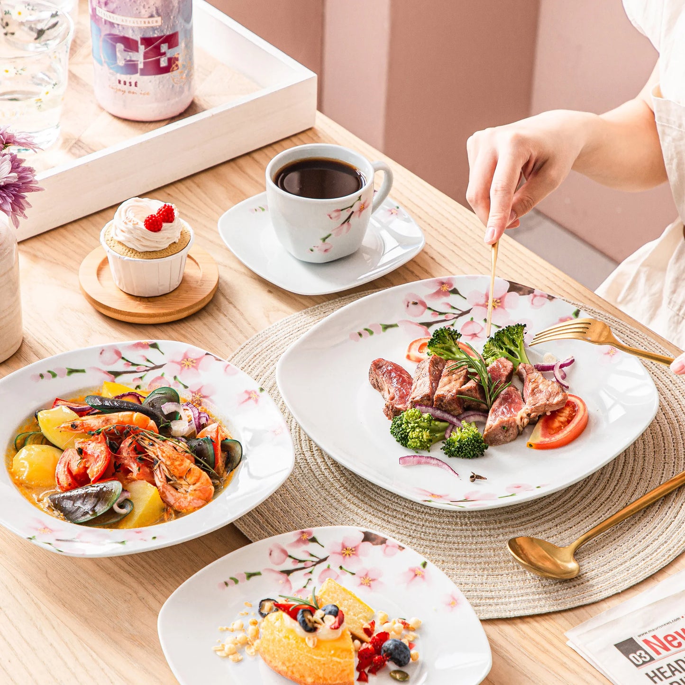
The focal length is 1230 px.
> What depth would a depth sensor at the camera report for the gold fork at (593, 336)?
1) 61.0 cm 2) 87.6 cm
2)
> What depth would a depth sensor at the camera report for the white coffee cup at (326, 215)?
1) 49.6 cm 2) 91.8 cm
2)
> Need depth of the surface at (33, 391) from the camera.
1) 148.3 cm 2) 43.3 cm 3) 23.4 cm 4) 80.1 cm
4)
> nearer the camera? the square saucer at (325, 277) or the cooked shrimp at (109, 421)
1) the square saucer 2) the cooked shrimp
2)
